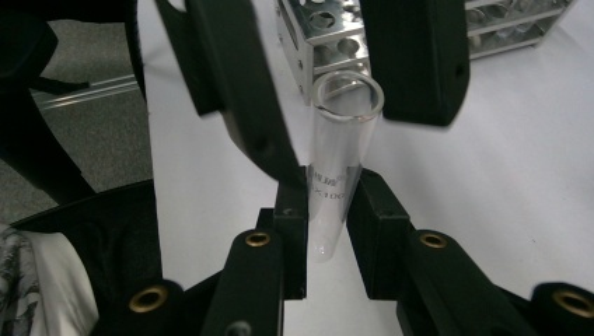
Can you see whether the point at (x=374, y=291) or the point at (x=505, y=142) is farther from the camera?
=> point at (x=505, y=142)
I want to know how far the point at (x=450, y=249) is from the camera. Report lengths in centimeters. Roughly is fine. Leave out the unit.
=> 6
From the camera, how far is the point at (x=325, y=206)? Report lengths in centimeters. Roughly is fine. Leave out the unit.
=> 8
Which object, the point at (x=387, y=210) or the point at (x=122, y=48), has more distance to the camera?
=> point at (x=122, y=48)
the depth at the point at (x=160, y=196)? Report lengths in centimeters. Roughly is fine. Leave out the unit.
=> 24
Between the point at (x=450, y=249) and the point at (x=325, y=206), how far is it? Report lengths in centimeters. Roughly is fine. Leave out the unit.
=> 3
